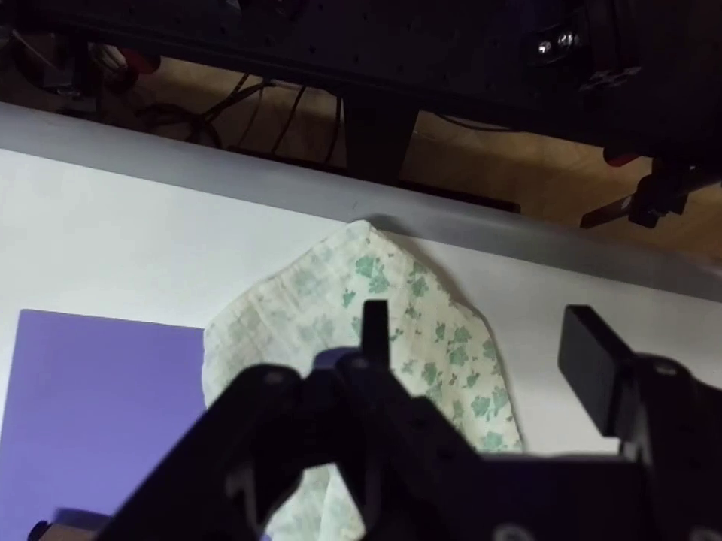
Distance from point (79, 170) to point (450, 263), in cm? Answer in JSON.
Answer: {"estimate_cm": 27.0}
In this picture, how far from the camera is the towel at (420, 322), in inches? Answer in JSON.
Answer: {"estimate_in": 15.3}
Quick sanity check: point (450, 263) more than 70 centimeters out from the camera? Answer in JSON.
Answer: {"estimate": false}
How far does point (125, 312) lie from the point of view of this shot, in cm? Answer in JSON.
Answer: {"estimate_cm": 38.8}
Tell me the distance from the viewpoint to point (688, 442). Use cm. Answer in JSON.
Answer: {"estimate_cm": 9.0}
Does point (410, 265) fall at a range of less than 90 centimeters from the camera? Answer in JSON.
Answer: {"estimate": true}
